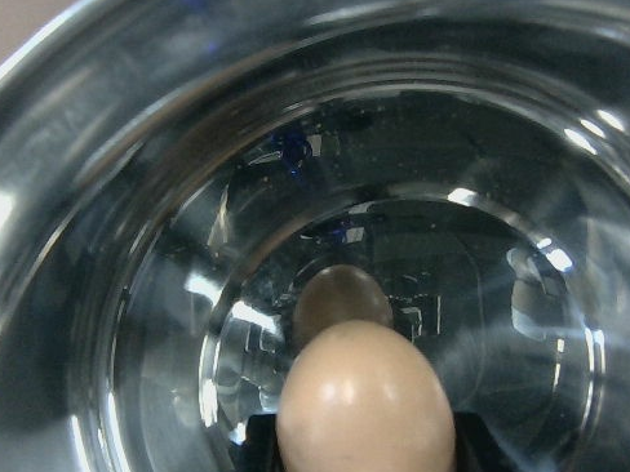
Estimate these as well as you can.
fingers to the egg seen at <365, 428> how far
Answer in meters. 0.030 metres.
